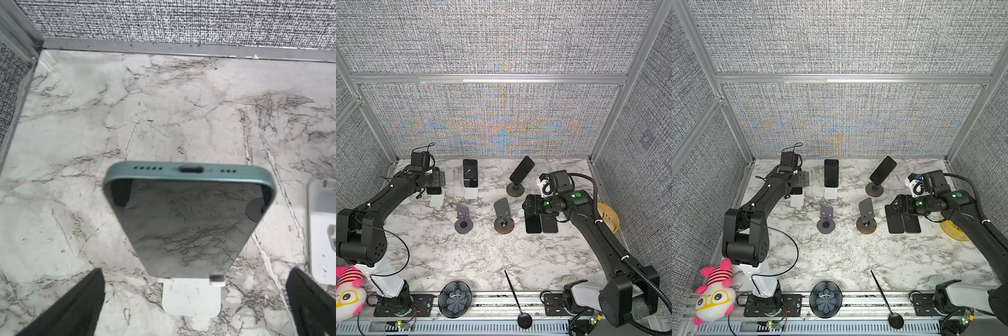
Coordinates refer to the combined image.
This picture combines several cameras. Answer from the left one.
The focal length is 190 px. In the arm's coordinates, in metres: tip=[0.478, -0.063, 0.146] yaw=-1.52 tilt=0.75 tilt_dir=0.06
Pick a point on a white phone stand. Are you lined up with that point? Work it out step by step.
White phone stand: at (190, 296)
Spot straight below the gripper: (193, 263)
Gap right in the picture ≈ -0.004 m
Gap up in the picture ≈ -0.045 m
Picture right, in the arm's axes = (cos(yaw), sin(yaw)) = (cos(-1.52), sin(-1.52)) = (0.051, -0.999)
Picture up, in the arm's axes = (-sin(yaw), cos(yaw)) = (0.999, 0.051)
Move = gap right · picture right + gap up · picture up = -0.004 · (0.051, -0.999) + (-0.045) · (0.999, 0.051) = (-0.045, 0.002) m
Goal = tip + move = (0.478, -0.063) + (-0.045, 0.002) = (0.433, -0.061) m
Distance to move = √((-0.045)² + 0.002²) = 0.045 m
Lined up (within 0.02 m)? 0.045 ≥ 0.02, so no
